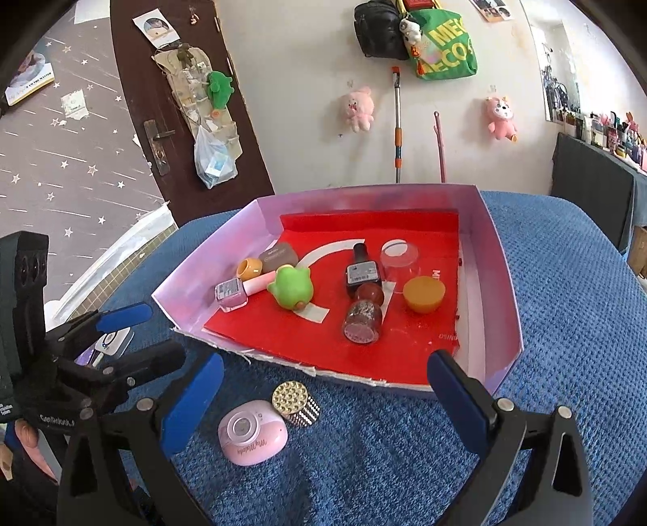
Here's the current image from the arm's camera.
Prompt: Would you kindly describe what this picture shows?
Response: The picture shows a shallow pink tray lined with red and holding small bottles and a green figurine, set on a blue cloth with black and blue grippers in the foreground and a wall hung with bags and plush toys behind.

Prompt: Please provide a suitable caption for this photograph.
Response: Robotic grippers are positioned near a pink tray of small bottles and trinkets with a red lining.

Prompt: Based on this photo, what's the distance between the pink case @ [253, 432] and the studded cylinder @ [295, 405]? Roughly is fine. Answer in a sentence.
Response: The vector from the pink case @ [253, 432] to the studded cylinder @ [295, 405] has a length of 4 cm.

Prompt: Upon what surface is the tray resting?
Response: A blue textured cloth

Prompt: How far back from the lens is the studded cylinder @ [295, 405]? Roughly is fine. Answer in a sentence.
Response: The studded cylinder @ [295, 405] lies at roughly 14 cm from the camera.

